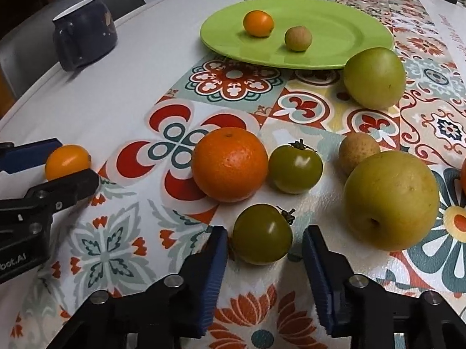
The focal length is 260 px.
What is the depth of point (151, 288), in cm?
7.2
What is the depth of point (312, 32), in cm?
27.2
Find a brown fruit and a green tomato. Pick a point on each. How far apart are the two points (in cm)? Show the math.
Brown fruit: pixel (358, 146), depth: about 13.8 cm
Green tomato: pixel (261, 233), depth: about 10.9 cm
Gap in the image plane: about 6.7 cm
Depth gap = 13.8 - 10.9 = 2.9 cm
Straight-line distance = sqrt(gap in the image plane^2 + depth gap^2) = sqrt(6.7^2 + 2.9^2) = 7.3 cm
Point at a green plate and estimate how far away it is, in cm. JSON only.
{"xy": [340, 43], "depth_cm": 25.3}
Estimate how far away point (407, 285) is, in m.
0.109
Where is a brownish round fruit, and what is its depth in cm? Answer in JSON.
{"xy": [298, 38], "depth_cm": 22.4}
